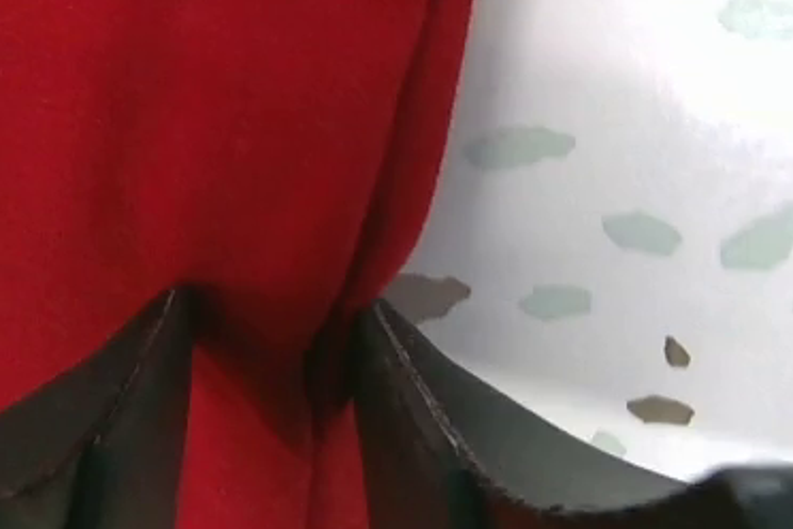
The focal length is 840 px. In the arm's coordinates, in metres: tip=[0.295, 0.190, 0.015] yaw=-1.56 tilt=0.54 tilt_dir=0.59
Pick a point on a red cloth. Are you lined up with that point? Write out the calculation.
Red cloth: pixel (11, 9)
Spot straight below the gripper: (269, 310)
Gap right in the image ≈ -0.035 m
Gap up in the image ≈ 0.054 m
Image right, in the arm's axes = (cos(yaw), sin(yaw)) = (cos(-1.56), sin(-1.56)) = (0.011, -1.000)
Image up, in the arm's axes = (-sin(yaw), cos(yaw)) = (1.000, 0.011)
Move = gap right × image right + gap up × image up = -0.035 × (0.011, -1.000) + 0.054 × (1.000, 0.011) = (0.054, 0.036) m
Goal = tip + move = (0.295, 0.190) + (0.054, 0.036) = (0.349, 0.226) m
Distance to move = √(0.054² + 0.036²) = 0.065 m
Lined up (within 0.02 m)? 0.065 ≥ 0.02, so no
